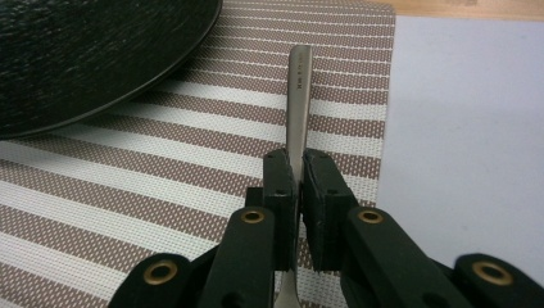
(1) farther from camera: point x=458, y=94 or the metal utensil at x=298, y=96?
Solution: point x=458, y=94
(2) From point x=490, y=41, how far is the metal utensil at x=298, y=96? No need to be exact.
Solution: 14 centimetres
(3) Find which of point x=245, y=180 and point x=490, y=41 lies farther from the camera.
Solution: point x=490, y=41
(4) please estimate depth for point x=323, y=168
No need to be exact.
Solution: 9 centimetres
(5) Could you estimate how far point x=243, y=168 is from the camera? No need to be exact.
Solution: 14 centimetres
